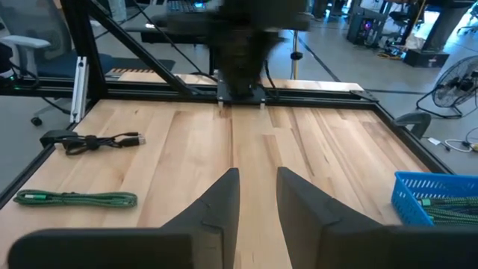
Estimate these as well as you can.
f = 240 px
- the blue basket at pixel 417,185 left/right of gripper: right
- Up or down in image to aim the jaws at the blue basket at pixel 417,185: down
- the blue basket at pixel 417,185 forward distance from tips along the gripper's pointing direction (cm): 23.4
